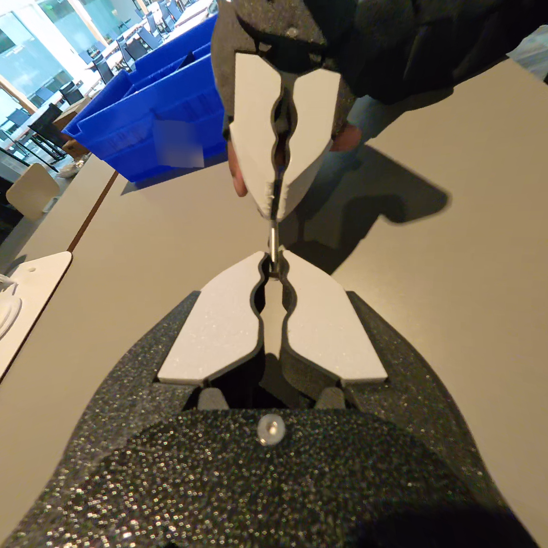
- the depth at the point at (x=224, y=288)? In m, please. Answer in JSON.
- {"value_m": 0.098}
- Is the point at (x=541, y=443) further back in the scene than the point at (x=288, y=80)? Answer in JSON.
- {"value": false}
- Distance of the point at (x=118, y=66) from the lens? In m, please. Answer in JSON.
- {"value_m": 4.485}
- Of the point at (x=227, y=26) and the point at (x=187, y=11), which sits deeper in the scene? Answer in JSON.
- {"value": "point at (x=187, y=11)"}
